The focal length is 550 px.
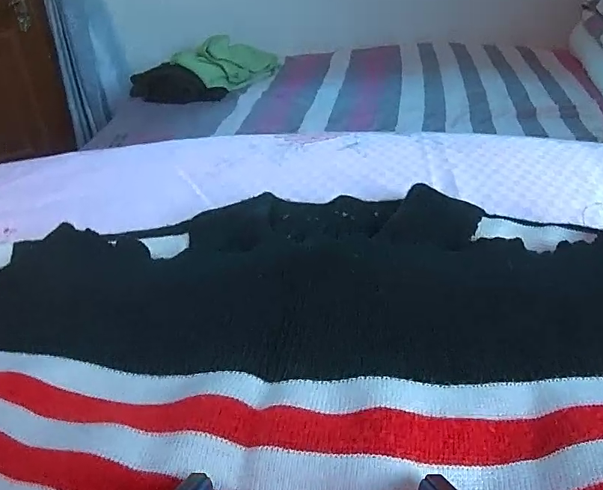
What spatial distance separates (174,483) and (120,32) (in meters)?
1.910

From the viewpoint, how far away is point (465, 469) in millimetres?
149

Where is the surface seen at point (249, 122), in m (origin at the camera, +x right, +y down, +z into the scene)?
(-0.115, -0.278, 1.237)

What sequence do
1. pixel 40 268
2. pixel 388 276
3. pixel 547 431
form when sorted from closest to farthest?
1. pixel 547 431
2. pixel 388 276
3. pixel 40 268

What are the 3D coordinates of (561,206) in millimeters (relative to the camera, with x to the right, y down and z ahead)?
(150, -27, 302)

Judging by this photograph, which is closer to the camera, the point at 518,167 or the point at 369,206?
the point at 369,206

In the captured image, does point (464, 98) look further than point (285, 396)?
Yes

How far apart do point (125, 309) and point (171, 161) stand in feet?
0.668

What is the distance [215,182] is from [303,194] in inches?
2.75

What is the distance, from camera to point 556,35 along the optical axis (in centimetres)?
154.9

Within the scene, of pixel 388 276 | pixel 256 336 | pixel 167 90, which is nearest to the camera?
pixel 256 336

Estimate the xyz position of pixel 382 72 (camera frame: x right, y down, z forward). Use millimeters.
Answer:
(211, -467, 1438)

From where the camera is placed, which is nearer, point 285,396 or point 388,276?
point 285,396

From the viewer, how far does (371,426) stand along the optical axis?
163 mm

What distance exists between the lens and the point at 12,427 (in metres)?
0.182

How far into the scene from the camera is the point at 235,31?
173.2 cm

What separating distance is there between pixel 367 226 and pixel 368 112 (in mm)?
953

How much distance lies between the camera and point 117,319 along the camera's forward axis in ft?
0.791

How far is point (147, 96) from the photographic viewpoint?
148.9cm

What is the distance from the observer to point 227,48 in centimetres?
152.0

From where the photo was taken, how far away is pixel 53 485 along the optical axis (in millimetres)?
155

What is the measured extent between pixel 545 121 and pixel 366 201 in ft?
3.039

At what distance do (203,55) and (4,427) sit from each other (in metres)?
1.452
